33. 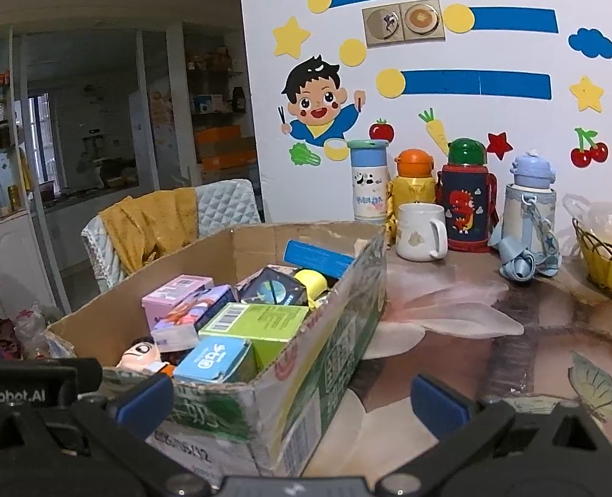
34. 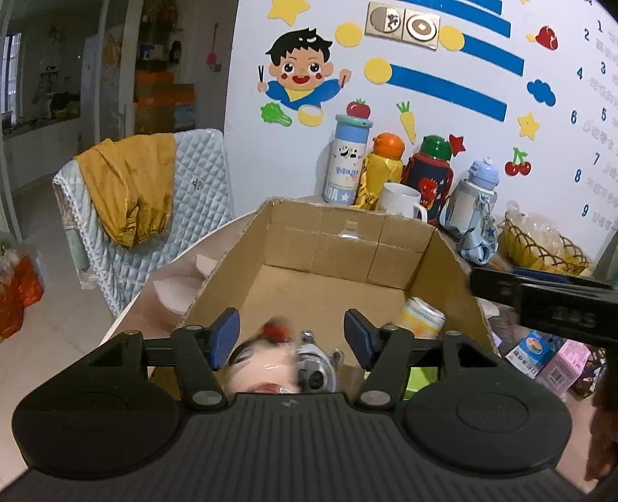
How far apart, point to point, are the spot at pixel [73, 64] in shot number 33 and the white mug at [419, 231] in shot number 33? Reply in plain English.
The spot at pixel [73, 64] in shot number 33 and the white mug at [419, 231] in shot number 33 sit about 3.722 m from each other.

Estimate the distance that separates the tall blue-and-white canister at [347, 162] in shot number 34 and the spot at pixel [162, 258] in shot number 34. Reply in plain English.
The segment joining the tall blue-and-white canister at [347, 162] in shot number 34 and the spot at pixel [162, 258] in shot number 34 has a length of 0.426 m.

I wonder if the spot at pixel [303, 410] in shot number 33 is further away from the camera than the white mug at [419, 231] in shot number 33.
no

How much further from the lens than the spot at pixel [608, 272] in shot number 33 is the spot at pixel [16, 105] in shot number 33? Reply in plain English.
The depth gap between the spot at pixel [608, 272] in shot number 33 and the farther spot at pixel [16, 105] in shot number 33 is 1.316 m.

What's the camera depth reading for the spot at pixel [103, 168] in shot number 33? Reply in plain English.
The camera's distance to the spot at pixel [103, 168] in shot number 33 comes out to 3.747 m.

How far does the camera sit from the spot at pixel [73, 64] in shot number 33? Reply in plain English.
The spot at pixel [73, 64] in shot number 33 lies at roughly 2.715 m from the camera.

